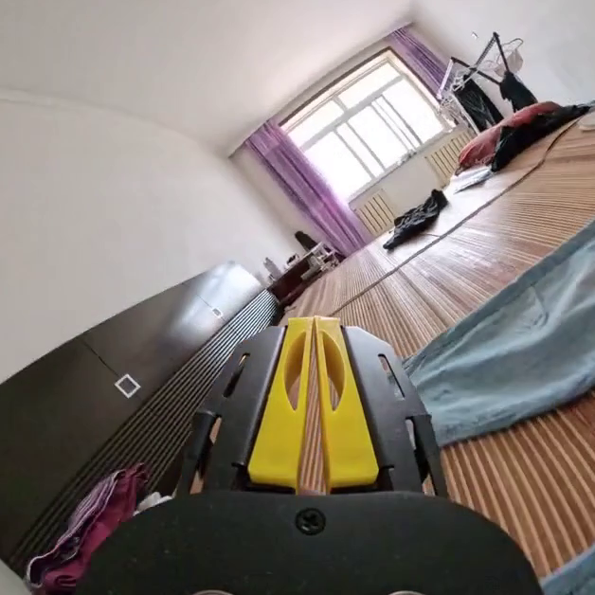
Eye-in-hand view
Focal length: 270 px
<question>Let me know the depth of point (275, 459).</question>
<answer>About 0.06 metres</answer>
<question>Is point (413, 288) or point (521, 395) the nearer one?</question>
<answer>Point (521, 395)</answer>
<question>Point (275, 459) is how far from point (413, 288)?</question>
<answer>About 0.91 metres</answer>
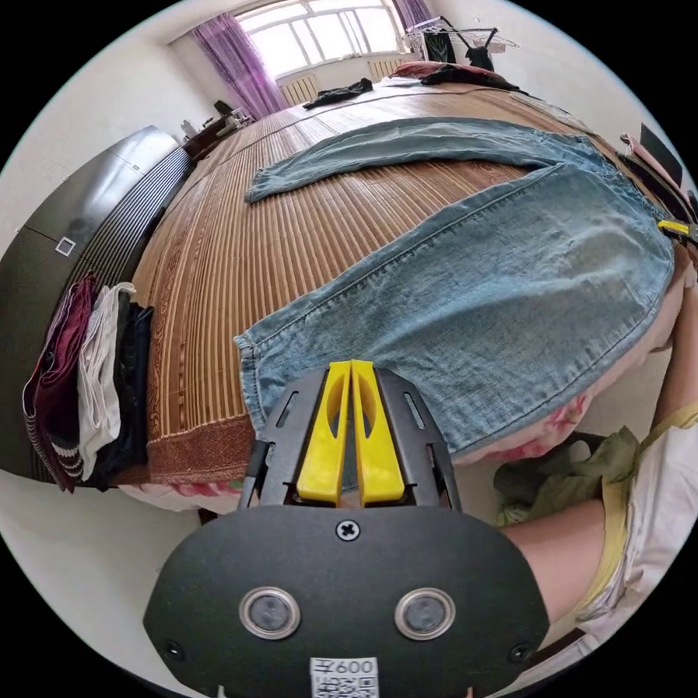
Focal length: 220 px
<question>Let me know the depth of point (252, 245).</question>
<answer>About 0.40 metres</answer>
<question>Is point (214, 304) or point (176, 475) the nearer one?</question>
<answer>Point (176, 475)</answer>
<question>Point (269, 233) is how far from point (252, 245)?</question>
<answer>About 0.04 metres</answer>
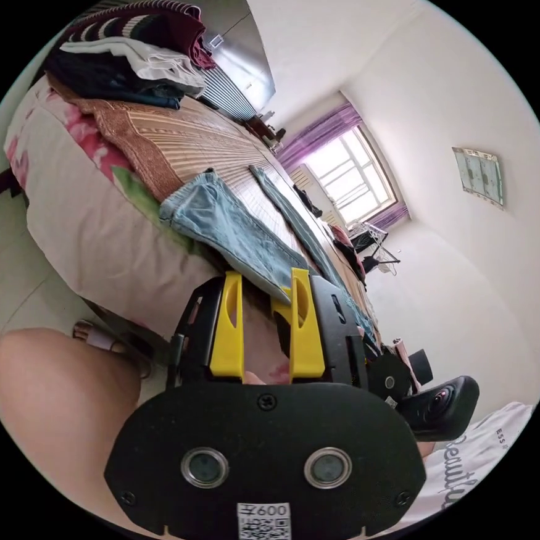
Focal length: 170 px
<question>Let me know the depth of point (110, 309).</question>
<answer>About 0.23 metres</answer>
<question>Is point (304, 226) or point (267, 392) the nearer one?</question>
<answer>Point (267, 392)</answer>
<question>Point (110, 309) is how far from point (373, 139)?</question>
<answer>About 5.82 metres</answer>
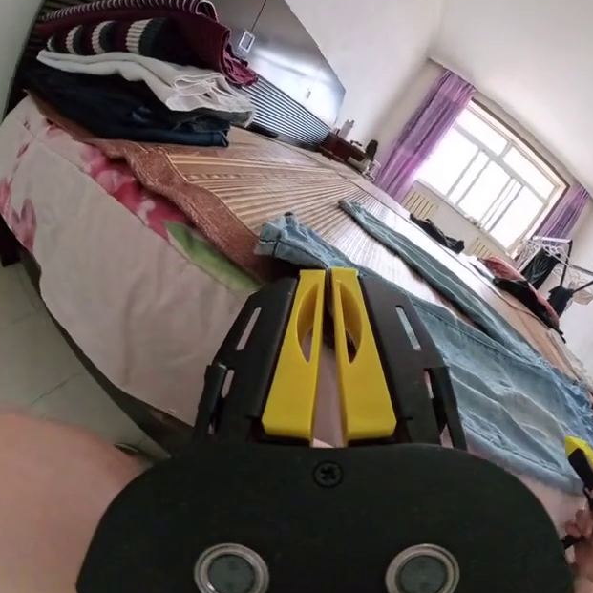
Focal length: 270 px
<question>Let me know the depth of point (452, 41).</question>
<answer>About 2.48 metres</answer>
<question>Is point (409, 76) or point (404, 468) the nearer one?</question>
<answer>Point (404, 468)</answer>
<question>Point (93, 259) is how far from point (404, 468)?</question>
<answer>About 0.38 metres</answer>
